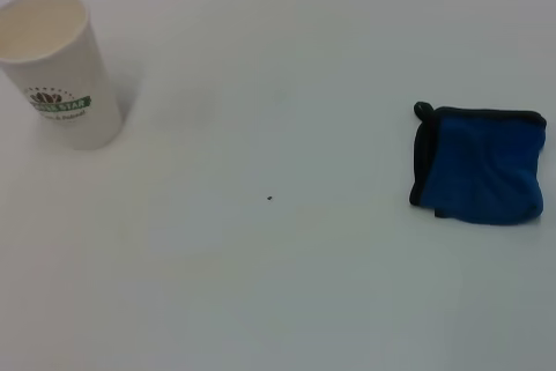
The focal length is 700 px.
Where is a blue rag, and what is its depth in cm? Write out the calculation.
Position in the image: (476, 156)
Edge pixels: (413, 161), (537, 167)
Size in the image = sqrt((537 - 413)**2 + (167 - 161)**2) = 124 px
Physical size ~ 10.2 cm
Distance from the camera = focal length * physical size / size in the image = 700 * 10.2 / 124 = 57.6 cm
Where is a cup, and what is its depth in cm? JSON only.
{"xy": [50, 56], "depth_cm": 52.8}
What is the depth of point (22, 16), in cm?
54.2
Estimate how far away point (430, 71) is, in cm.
65.3
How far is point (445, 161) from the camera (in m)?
0.589
